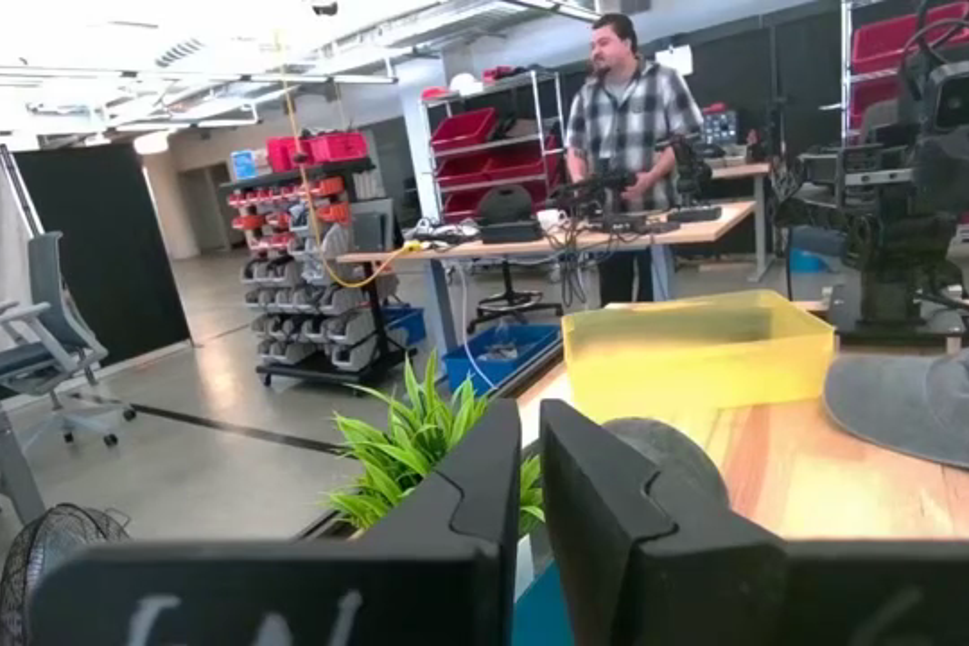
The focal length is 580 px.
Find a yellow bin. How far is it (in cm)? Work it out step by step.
Location: (727, 350)
Edge pixels: (569, 373), (833, 340)
Size in pixels = sqrt((833 - 569)^2 + (373 - 340)^2) = 266 px
Physical size: about 26.2 cm
Depth = focal length * physical size / size in pixels = 580 * 26.2 / 266 = 57.1 cm
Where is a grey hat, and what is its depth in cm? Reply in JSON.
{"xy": [950, 410], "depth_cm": 46.4}
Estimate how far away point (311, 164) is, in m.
3.365
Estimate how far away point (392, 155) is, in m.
5.857
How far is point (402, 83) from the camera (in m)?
5.737
